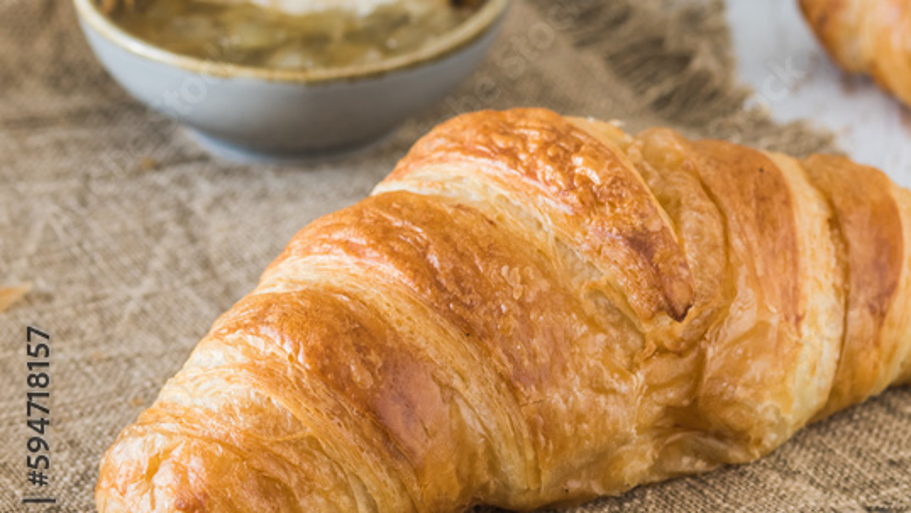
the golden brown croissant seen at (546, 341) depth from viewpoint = 19.5 inches
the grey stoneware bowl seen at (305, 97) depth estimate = 21.5 inches
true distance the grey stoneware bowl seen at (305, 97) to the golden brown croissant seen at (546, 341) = 2.9 inches
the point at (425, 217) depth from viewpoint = 19.8 inches
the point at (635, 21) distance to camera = 24.0 inches
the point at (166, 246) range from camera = 21.7 inches
